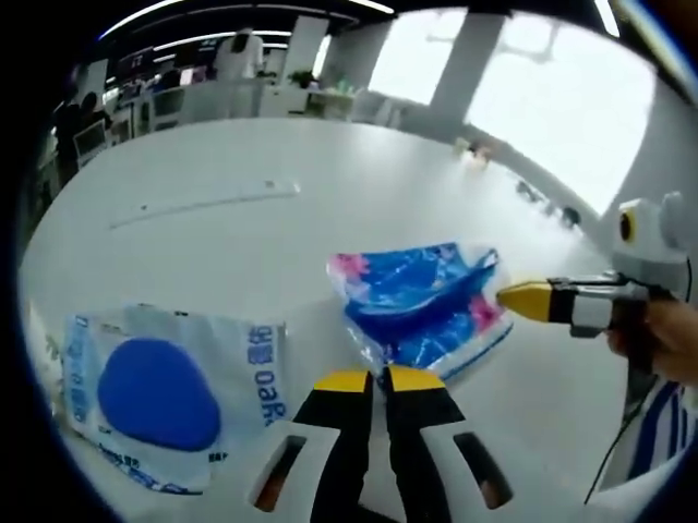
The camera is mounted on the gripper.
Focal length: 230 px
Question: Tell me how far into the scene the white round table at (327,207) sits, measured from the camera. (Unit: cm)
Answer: Close to 29.1 cm.

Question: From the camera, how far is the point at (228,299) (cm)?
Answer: The depth is 16.2 cm.

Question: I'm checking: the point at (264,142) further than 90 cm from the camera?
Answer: no

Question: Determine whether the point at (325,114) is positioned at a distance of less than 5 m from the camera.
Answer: yes

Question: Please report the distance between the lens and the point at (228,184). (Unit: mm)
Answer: Estimated at 275 mm.

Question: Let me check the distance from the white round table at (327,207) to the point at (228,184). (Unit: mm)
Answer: About 158 mm, straight-line.

